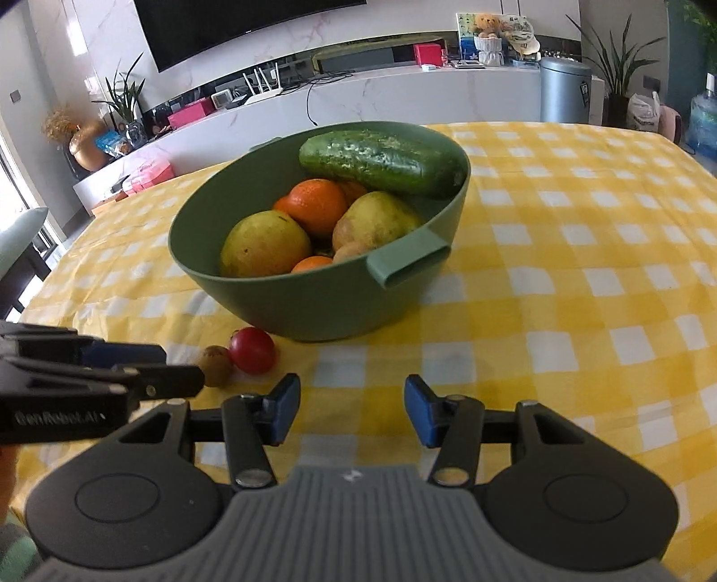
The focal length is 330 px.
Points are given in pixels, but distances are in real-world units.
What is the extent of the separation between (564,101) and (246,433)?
1613 millimetres

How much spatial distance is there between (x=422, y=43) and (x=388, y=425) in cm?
187.7

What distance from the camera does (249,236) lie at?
0.21 meters

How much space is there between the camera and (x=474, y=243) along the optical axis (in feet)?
0.80

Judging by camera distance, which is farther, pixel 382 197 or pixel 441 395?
pixel 382 197

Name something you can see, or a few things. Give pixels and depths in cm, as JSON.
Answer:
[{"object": "green bowl", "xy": [291, 309], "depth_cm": 15.7}, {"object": "small red fruit", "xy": [252, 350], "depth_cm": 19.2}, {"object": "brown round fruit", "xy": [215, 358], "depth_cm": 19.2}, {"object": "tablecloth", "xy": [560, 291], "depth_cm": 19.6}, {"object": "cucumber", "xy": [381, 161], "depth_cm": 18.1}]

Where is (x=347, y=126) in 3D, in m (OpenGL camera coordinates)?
(-0.005, 0.149, -0.259)

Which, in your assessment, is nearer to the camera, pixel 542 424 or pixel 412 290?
pixel 542 424

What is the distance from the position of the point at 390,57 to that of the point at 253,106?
77.5 cm

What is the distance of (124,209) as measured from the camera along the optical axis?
499mm

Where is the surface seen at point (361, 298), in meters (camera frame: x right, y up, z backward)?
(0.004, 0.002, -0.156)

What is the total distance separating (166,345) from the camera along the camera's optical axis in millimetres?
235

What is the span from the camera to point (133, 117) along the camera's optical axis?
1.55 meters

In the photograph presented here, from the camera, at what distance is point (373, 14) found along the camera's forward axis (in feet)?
4.03

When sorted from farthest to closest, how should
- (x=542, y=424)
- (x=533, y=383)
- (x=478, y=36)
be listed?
(x=478, y=36)
(x=533, y=383)
(x=542, y=424)

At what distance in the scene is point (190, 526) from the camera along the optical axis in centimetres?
4.0

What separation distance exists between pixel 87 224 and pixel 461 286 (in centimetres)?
264.0

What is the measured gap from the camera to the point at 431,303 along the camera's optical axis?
0.697ft
